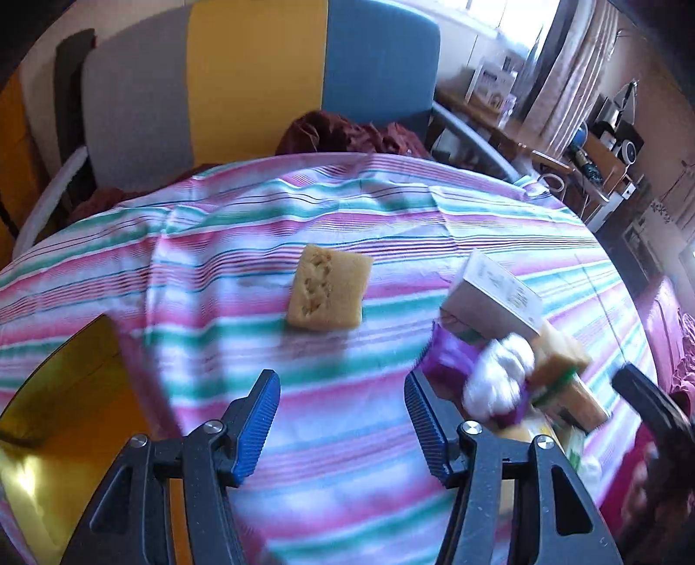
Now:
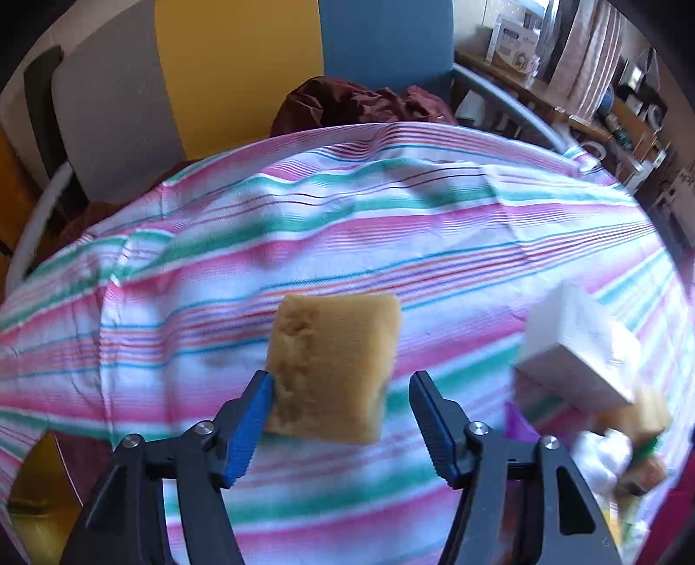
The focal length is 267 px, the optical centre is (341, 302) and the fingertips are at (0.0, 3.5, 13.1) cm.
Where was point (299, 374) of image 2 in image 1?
[318, 286]
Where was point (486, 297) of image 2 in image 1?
[421, 265]
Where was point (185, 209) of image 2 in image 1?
[211, 198]
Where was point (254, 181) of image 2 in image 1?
[274, 183]
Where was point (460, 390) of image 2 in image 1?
[403, 315]
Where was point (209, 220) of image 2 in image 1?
[242, 203]
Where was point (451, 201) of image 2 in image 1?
[403, 207]
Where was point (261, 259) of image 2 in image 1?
[278, 229]
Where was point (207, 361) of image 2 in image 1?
[240, 283]
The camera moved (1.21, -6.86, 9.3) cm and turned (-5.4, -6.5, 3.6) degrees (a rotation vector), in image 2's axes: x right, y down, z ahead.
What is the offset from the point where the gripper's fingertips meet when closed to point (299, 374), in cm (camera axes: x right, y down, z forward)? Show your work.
In image 1: (318, 286)
Lens distortion: small
With the camera's turn undone = (318, 286) rotated by (5.4, 6.5, -3.6) degrees = (347, 261)
Shift in y = 261 - 374 = -113 px
Pixels from centre = 261 - 302 = -41 px
Depth = (focal length * move down - pixels from centre * move ahead) / shift = (267 * (-6.86) - (-41) * 9.3) / (-113) = (-1831.62 - (-381.3)) / (-113) = -1450.32 / (-113) = 12.8 cm
Right of the camera ≈ -2.1 cm
Down from the camera ≈ 3.6 cm
From the fingertips = (right, down, depth) - fingertips = (-2.1, 3.6, 12.8) - (0.0, 3.5, 13.1) = (-2.1, 0.1, -0.3) cm
Between the fingers? maybe
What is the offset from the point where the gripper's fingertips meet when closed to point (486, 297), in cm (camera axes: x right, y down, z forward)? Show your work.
In image 1: (421, 265)
Lens distortion: large, but it mostly cancels out here
With the camera's turn undone = (421, 265) rotated by (5.4, 6.5, -3.6) degrees = (454, 230)
Shift in y = 230 - 297 = -67 px
Pixels from centre = 230 - 302 = -72 px
Depth = (focal length * move down - pixels from centre * move ahead) / shift = (267 * (-6.86) - (-72) * 9.3) / (-67) = (-1831.62 - (-669.6)) / (-67) = -1162.02 / (-67) = 17.3 cm
Right of the camera ≈ 10.5 cm
Down from the camera ≈ -0.4 cm
From the fingertips = (right, down, depth) - fingertips = (10.5, -0.4, 17.3) - (0.0, 3.5, 13.1) = (10.5, -3.9, 4.2) cm
Between the fingers? no
